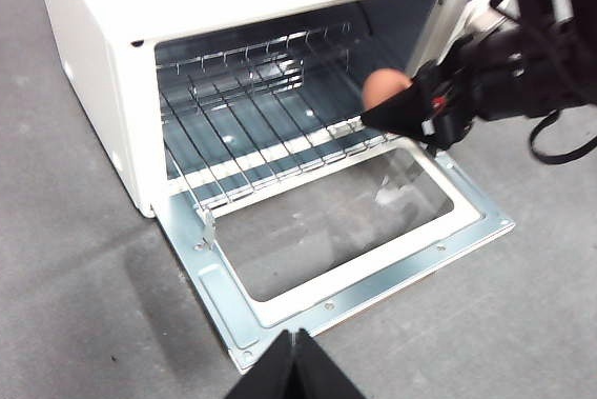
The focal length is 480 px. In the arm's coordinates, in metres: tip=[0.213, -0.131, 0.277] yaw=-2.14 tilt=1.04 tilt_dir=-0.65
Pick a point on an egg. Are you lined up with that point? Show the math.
Egg: pixel (384, 83)
Where the gripper would land if lowered straight down: below the image
Offset right in the image ~ 0.099 m
Offset up in the image ~ 0.320 m
Image right, in the arm's axes = (cos(yaw), sin(yaw)) = (cos(-2.14), sin(-2.14)) = (-0.539, -0.842)
Image up, in the arm's axes = (-sin(yaw), cos(yaw)) = (0.842, -0.539)
Move = offset right * image right + offset up * image up = 0.099 * (-0.539, -0.842) + 0.320 * (0.842, -0.539) = (0.216, -0.256) m
Goal = tip + move = (0.213, -0.131) + (0.216, -0.256) = (0.429, -0.387) m
Distance to move = sqrt(0.216**2 + (-0.256)**2) = 0.335 m
Lined up (within 0.02 m)? 0.335 >= 0.02, so no
